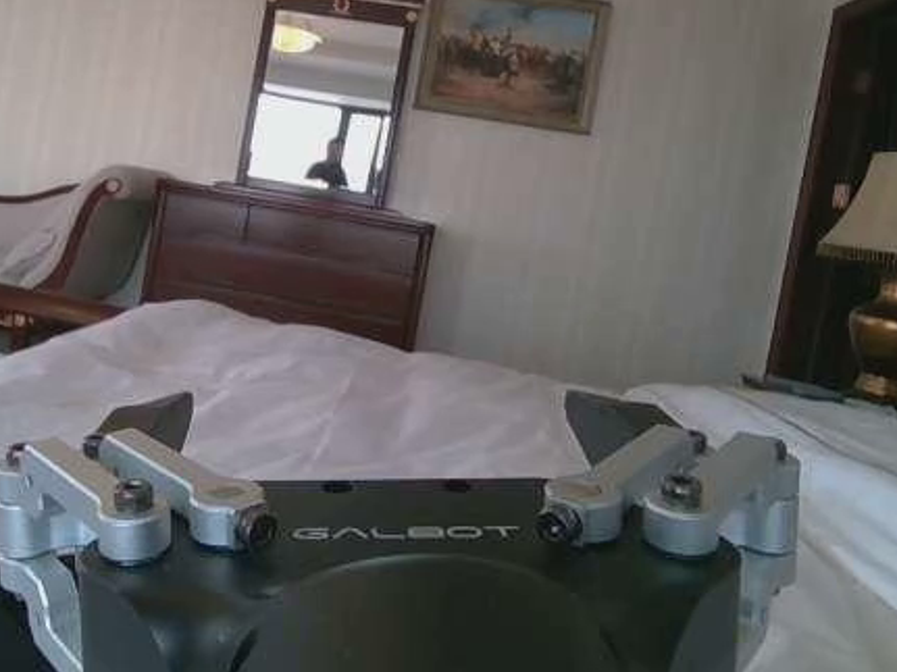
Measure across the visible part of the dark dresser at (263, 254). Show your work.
Physical span ≈ 111.9 cm
Endpoints: (153, 234), (423, 284)
Apparent span = √((423 − 153)² + (284 − 234)²) = 275 px
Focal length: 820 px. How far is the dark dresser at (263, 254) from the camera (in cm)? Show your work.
Distance = focal length × physical span / apparent span = 820 × 111.9 / 275 = 333.7 cm
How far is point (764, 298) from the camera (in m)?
3.566
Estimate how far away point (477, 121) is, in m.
3.684
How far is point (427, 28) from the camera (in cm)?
369.6
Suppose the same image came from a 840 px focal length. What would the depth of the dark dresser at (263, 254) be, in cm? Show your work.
Distance = focal length × physical span / apparent span = 840 × 111.9 / 275 = 341.8 cm
